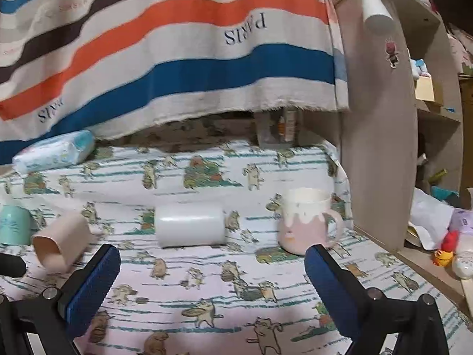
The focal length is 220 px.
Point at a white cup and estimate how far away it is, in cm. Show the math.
Pixel: (190, 225)
Edges: (154, 226), (225, 222)
Apparent size = sqrt((225 - 154)**2 + (226 - 222)**2) = 71 px
Physical size ~ 11.2 cm
Distance = focal length * physical size / apparent size = 220 * 11.2 / 71 = 34.7 cm
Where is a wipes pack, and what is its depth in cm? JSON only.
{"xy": [54, 154], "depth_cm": 38.5}
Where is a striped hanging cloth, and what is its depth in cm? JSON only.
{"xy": [148, 46], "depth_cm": 35.4}
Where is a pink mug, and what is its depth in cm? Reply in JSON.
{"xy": [307, 223], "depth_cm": 30.0}
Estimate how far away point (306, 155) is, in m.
0.433
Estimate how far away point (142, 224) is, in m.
0.441
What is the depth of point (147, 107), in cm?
40.4
